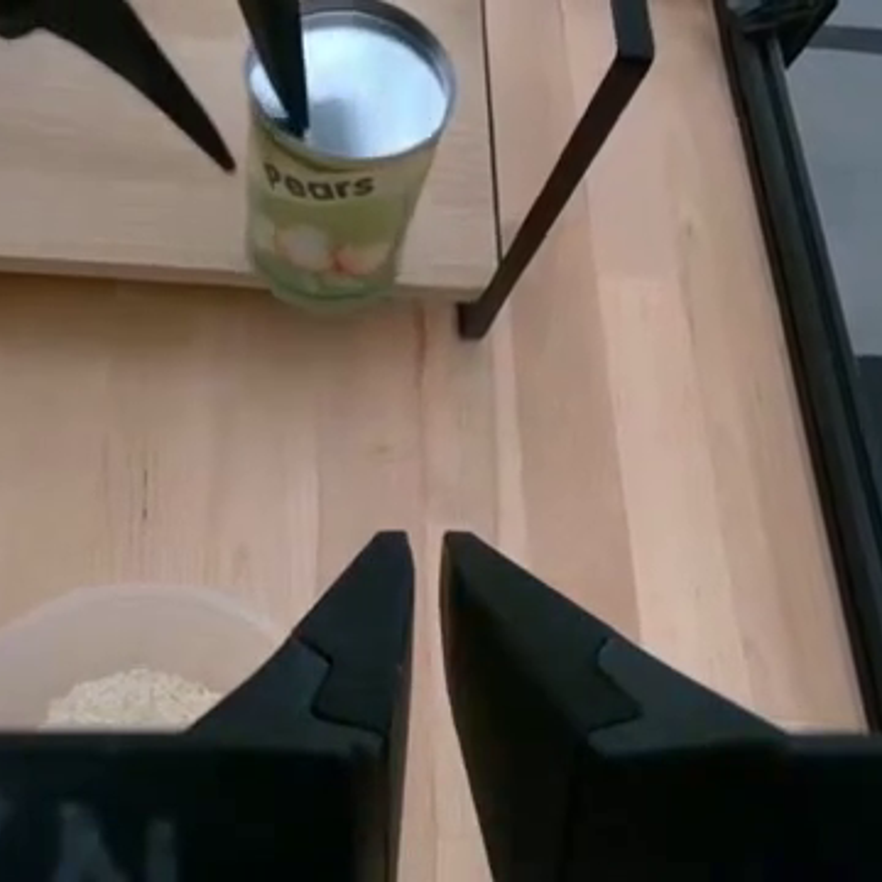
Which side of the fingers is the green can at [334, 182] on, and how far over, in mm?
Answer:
18 mm left to line up with the green can at [334, 182].
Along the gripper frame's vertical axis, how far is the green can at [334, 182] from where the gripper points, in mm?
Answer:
The gripper's vertical error to the green can at [334, 182], expressed in its own frame, is 44 mm up.
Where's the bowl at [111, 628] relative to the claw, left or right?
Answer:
Confirmed: left.
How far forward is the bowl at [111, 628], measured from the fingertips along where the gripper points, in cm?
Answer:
Still 15.2 cm.
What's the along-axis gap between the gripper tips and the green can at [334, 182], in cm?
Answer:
Roughly 17.5 cm ahead of the tips.
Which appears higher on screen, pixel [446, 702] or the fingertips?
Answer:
The fingertips are higher in the photo.
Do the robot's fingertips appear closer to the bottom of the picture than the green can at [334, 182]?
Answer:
Yes.
